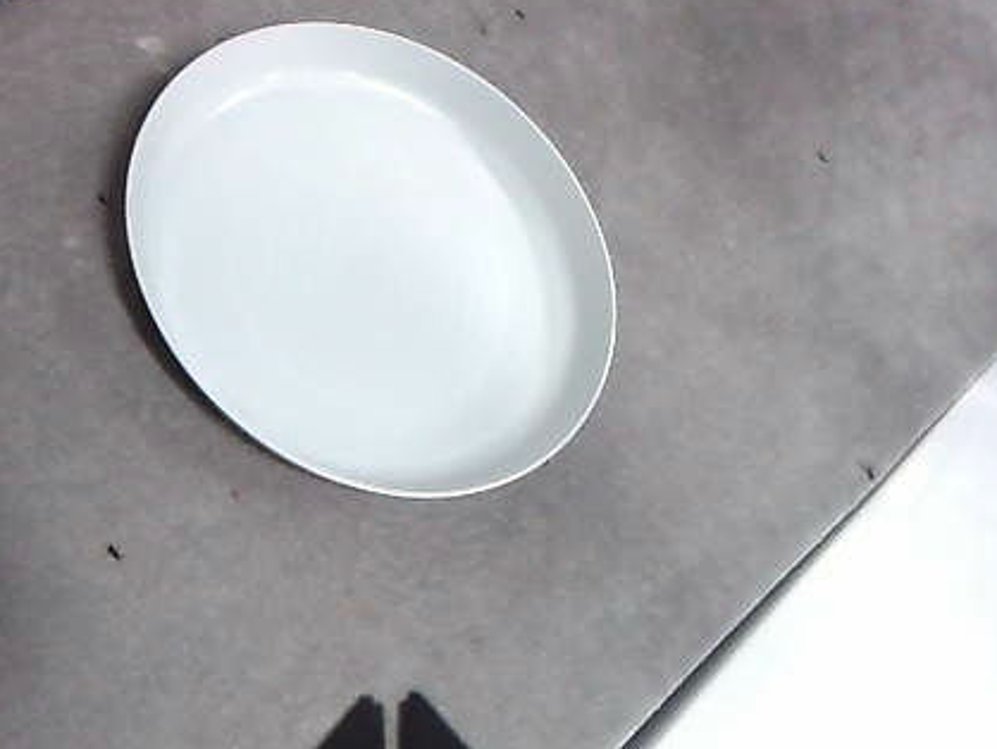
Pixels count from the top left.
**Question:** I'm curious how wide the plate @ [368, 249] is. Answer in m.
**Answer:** 0.189 m.

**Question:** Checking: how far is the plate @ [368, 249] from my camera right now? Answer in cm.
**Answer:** 40.0 cm.

